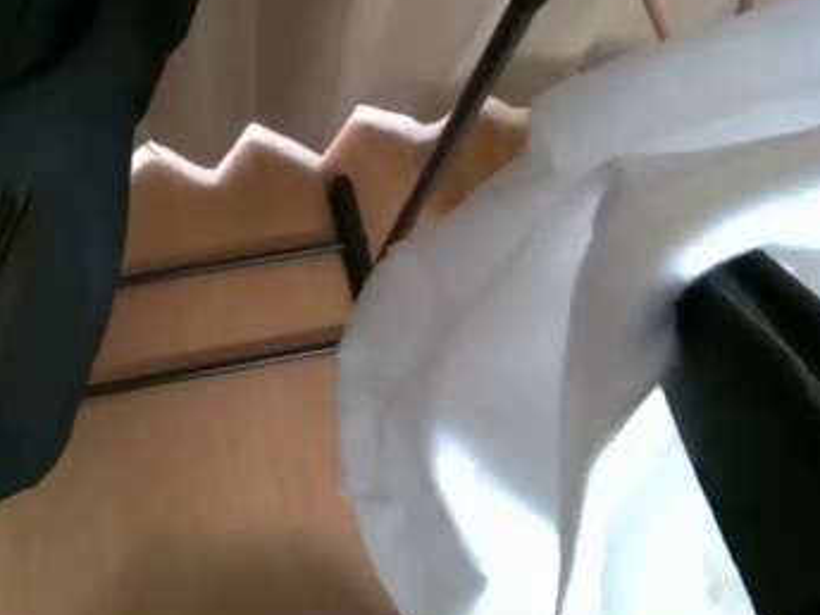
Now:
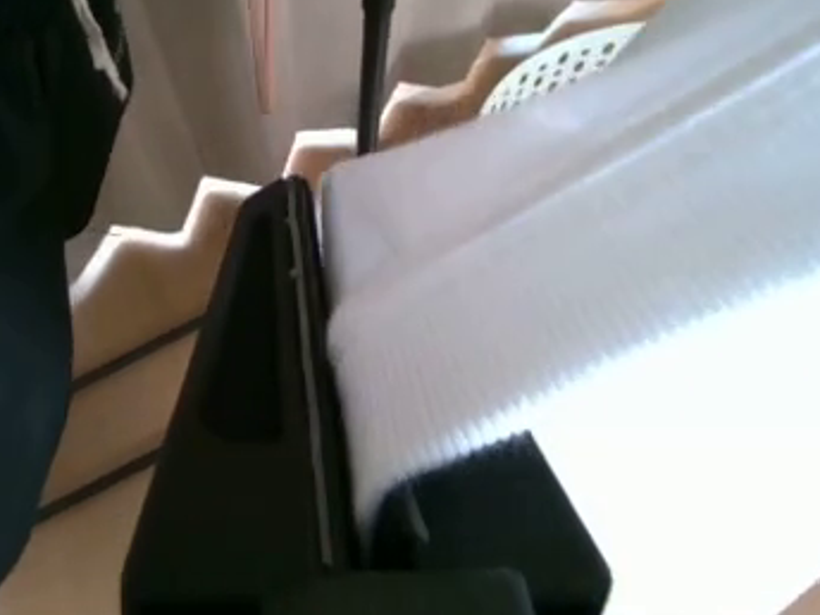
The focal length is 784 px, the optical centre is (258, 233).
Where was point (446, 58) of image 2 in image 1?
[537, 82]
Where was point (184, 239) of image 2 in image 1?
[214, 178]
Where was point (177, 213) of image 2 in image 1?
[217, 149]
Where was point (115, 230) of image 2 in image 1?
[151, 145]
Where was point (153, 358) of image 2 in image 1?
[151, 286]
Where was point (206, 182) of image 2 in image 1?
[253, 128]
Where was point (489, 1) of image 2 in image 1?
[594, 35]
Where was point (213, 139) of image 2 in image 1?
[276, 87]
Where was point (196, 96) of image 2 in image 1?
[278, 38]
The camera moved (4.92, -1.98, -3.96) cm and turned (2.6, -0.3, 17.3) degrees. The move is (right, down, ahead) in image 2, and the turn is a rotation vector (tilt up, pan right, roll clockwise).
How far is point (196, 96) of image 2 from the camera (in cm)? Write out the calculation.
Same point in image 1: (278, 38)
Lens distortion: small
With the camera's turn undone = (278, 38) rotated by (-2.6, 0.3, -17.3) degrees = (229, 77)
Parallax in x = 229 - 196 = 33 px
Pixels from centre = 229 - 258 = -29 px
Depth = (focal length * move right - pixels from centre * move ahead) / parallax = (784 * 4.92 - (-29) * (-3.96)) / 33 = (3857.28 - 114.84) / 33 = 3742.44 / 33 = 113.4 cm
